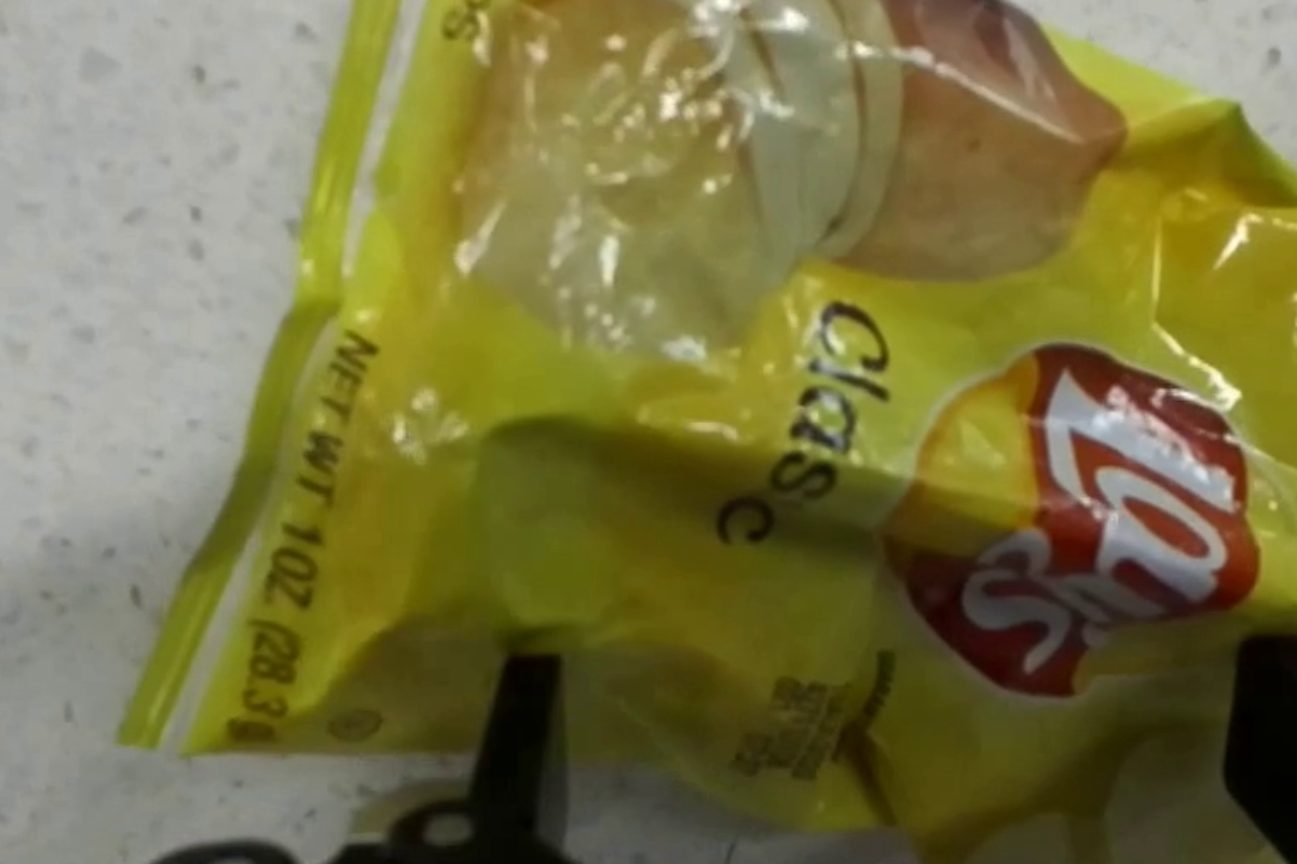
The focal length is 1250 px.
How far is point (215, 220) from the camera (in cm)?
15.6
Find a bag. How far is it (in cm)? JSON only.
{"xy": [621, 522], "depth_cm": 13.8}
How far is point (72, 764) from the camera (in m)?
0.180
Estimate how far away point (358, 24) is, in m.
0.149
